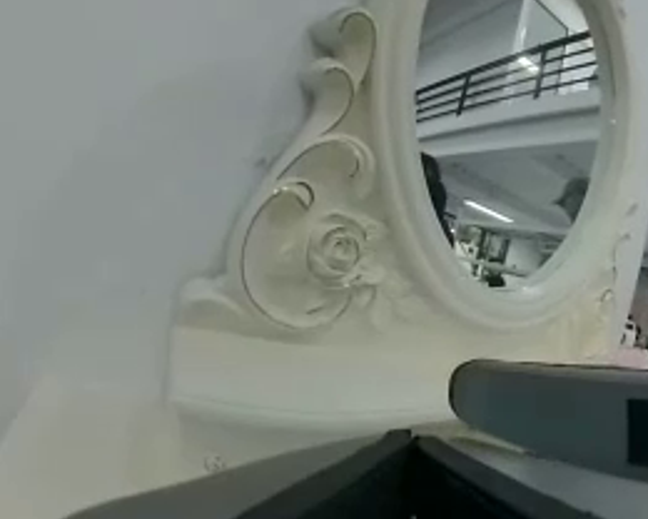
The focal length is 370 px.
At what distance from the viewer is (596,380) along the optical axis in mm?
86

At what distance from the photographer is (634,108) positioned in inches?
20.39

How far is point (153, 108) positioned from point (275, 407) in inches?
10.82

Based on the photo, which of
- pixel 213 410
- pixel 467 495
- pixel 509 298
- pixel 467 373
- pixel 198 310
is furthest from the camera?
pixel 509 298

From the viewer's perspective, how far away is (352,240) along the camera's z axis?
34.9 cm

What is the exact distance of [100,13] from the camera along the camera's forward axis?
0.963ft

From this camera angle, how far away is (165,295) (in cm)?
35.0

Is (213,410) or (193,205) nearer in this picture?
(213,410)

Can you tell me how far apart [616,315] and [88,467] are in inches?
32.96

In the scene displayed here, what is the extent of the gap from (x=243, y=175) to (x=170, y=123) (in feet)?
0.267

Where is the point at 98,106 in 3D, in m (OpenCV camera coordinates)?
(-0.203, -0.131, 0.309)

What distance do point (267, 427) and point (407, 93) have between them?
320mm

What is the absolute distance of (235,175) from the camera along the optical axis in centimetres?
35.9

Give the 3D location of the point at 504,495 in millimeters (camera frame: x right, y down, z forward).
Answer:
(36, 51, 65)

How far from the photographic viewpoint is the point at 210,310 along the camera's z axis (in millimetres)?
332

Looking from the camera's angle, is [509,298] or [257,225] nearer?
[257,225]

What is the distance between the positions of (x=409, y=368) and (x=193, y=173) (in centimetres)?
30.5

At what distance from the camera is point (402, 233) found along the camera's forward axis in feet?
1.238

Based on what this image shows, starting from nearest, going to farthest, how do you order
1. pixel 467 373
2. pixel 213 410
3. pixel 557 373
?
pixel 557 373 < pixel 467 373 < pixel 213 410

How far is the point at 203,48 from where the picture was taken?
1.084 feet

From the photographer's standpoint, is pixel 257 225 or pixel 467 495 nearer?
pixel 467 495

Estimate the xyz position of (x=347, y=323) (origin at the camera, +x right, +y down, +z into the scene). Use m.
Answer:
(0.023, 0.065, 0.381)

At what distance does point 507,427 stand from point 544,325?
0.477 meters
